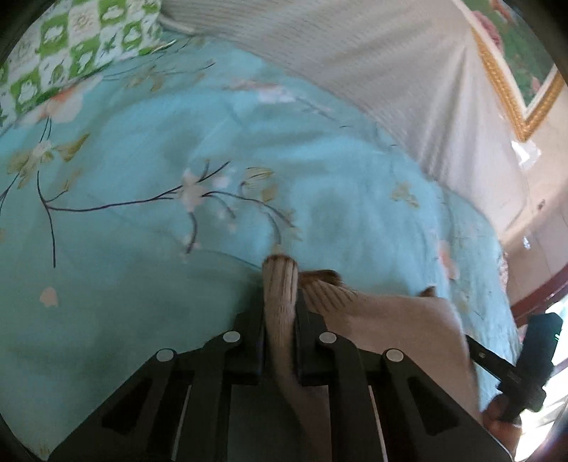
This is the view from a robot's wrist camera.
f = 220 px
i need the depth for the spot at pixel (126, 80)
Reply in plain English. From the lens, the spot at pixel (126, 80) is about 5.5 inches away.
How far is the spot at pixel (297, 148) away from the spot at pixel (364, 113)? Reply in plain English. Measured point to point, the spot at pixel (297, 148) and the spot at pixel (364, 113) are 8.9 inches apart.
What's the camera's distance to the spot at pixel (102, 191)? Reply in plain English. The spot at pixel (102, 191) is at a depth of 3.9 inches.
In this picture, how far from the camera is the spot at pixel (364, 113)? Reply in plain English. The camera sees the spot at pixel (364, 113) at a depth of 12.5 inches.
